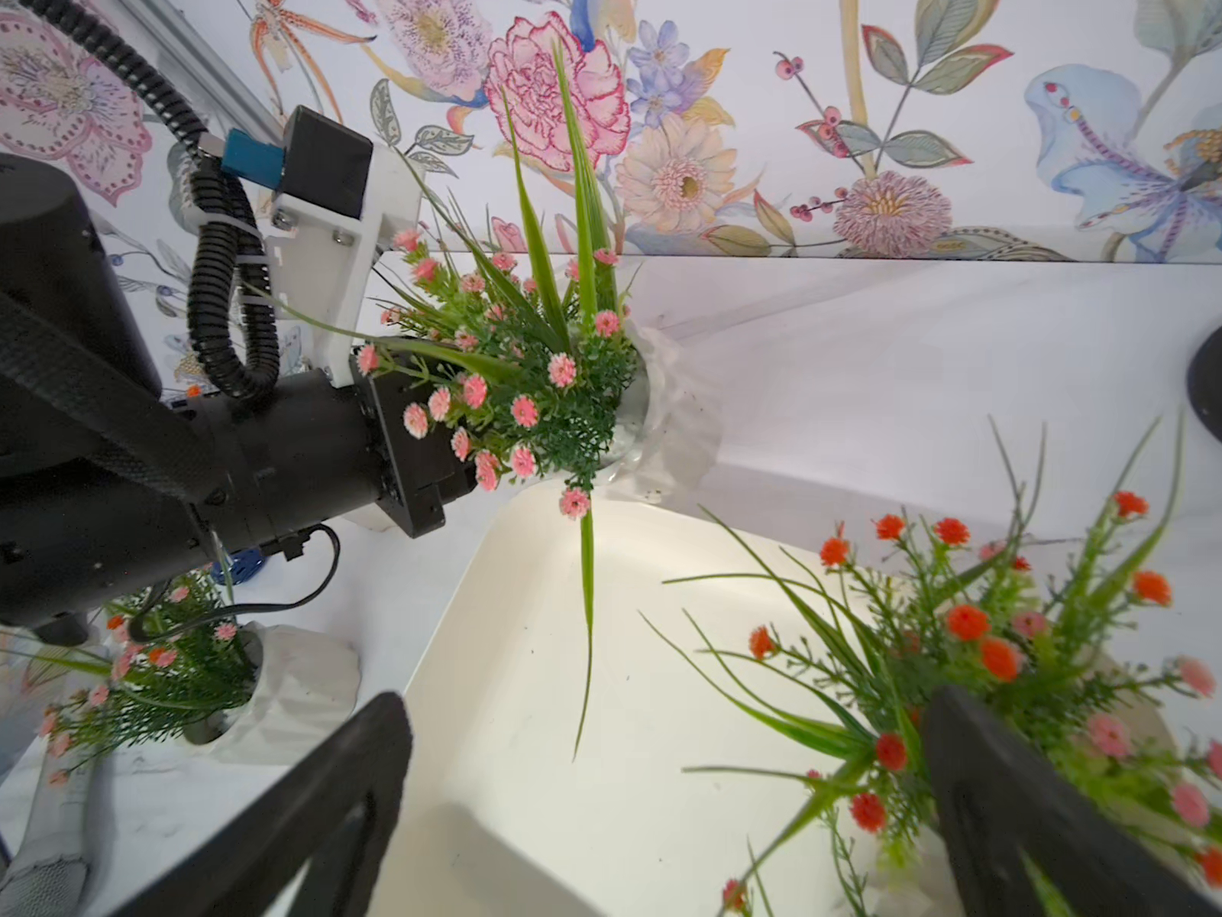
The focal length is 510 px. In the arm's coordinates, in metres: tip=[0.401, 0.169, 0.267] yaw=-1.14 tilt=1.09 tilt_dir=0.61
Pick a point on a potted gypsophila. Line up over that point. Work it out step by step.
Potted gypsophila: at (957, 622)
Going straight down, the gripper lands at: (802, 790)
Error right in the image: about 0.066 m
Error up in the image: about 0.030 m
Image right, in the arm's axes = (cos(yaw), sin(yaw)) = (cos(-1.14), sin(-1.14)) = (0.418, -0.909)
Image up, in the arm's axes = (-sin(yaw), cos(yaw)) = (0.909, 0.418)
Move = error right * image right + error up * image up = 0.066 * (0.418, -0.909) + 0.030 * (0.909, 0.418) = (0.055, -0.047) m
Goal = tip + move = (0.401, 0.169) + (0.055, -0.047) = (0.456, 0.122) m
Length of the move = sqrt(0.055^2 + (-0.047)^2) = 0.072 m
Already lined up (within 0.02 m)? 0.072 >= 0.02, so no
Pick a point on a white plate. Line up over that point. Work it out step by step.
White plate: at (539, 832)
Going straight down, the gripper lands at: (802, 790)
Error right in the image: about -0.167 m
Error up in the image: about -0.021 m
Image right, in the arm's axes = (cos(yaw), sin(yaw)) = (cos(-1.14), sin(-1.14)) = (0.418, -0.909)
Image up, in the arm's axes = (-sin(yaw), cos(yaw)) = (0.909, 0.418)
Move = error right * image right + error up * image up = -0.167 * (0.418, -0.909) + (-0.021) * (0.909, 0.418) = (-0.089, 0.143) m
Goal = tip + move = (0.401, 0.169) + (-0.089, 0.143) = (0.312, 0.312) m
Length of the move = sqrt((-0.089)^2 + 0.143^2) = 0.168 m
Already lined up (within 0.02 m)? 0.168 >= 0.02, so no
